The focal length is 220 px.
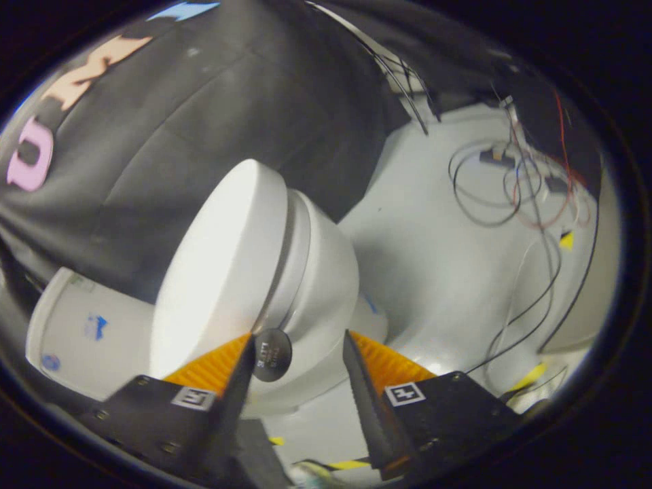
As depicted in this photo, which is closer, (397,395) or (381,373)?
(397,395)

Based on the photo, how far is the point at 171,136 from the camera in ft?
1.366

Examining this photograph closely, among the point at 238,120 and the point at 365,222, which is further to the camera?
the point at 365,222

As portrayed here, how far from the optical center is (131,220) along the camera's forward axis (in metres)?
0.479

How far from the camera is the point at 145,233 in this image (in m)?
0.524

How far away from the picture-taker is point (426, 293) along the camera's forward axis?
39.9cm

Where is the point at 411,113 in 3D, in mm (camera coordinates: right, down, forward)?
(414, -686, 799)

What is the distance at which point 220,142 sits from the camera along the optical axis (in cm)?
49.0

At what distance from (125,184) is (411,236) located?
2.623 ft

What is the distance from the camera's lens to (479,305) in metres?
0.306

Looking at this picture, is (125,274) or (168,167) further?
(125,274)

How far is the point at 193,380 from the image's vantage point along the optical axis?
0.066 meters

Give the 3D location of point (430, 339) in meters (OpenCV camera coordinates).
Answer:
(0.189, 0.185, 0.326)

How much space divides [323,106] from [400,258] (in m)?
0.540

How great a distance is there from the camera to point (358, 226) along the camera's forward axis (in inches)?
25.91

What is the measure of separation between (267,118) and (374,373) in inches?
25.54

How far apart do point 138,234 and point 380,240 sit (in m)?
0.727
